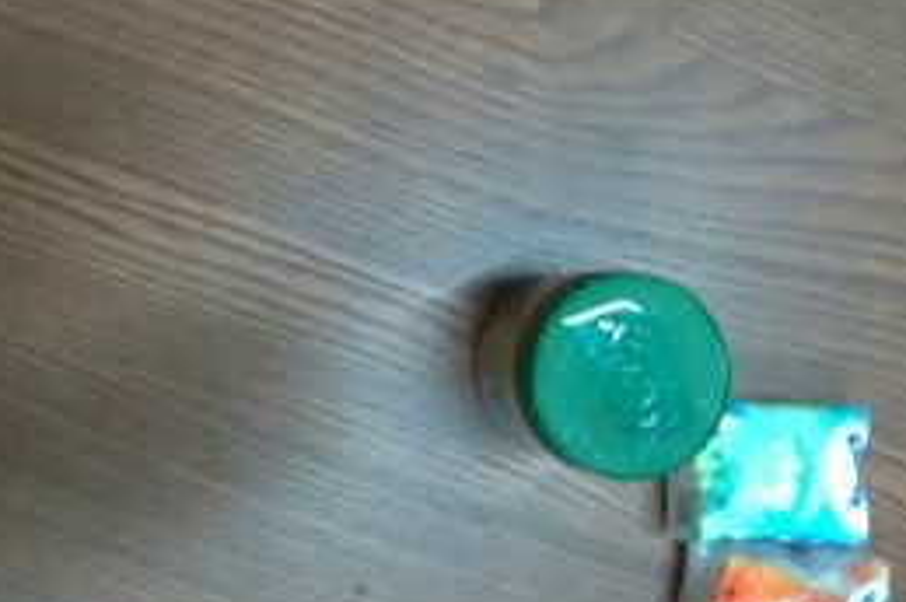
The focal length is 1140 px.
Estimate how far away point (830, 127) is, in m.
0.458
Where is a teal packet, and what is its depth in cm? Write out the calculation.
Pixel: (764, 484)
Opposite edges: (767, 539), (771, 402)
Apparent span = sqrt((771 - 767)^2 + (539 - 402)^2) = 137 px
True span ≈ 5.0 cm
Depth = focal length * true span / apparent span = 1140 * 5.0 / 137 = 41.6 cm
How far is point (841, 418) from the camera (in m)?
0.430
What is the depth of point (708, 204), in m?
0.449
